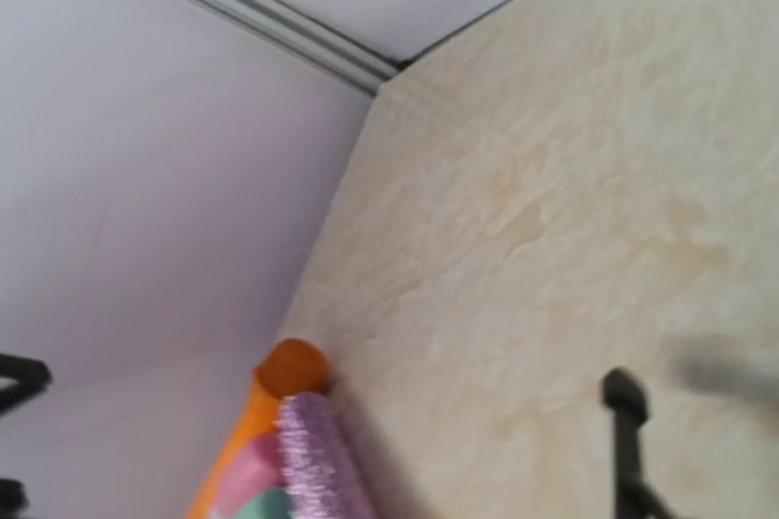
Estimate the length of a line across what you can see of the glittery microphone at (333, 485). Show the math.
Physical span: about 3.8 cm
Endpoints: (292, 503), (359, 475)
Span in pixels = sqrt((359 - 292)^2 + (503 - 475)^2) = 73 px
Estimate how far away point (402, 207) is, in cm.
54.0
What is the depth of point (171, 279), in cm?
68.6
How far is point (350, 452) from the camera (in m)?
0.454
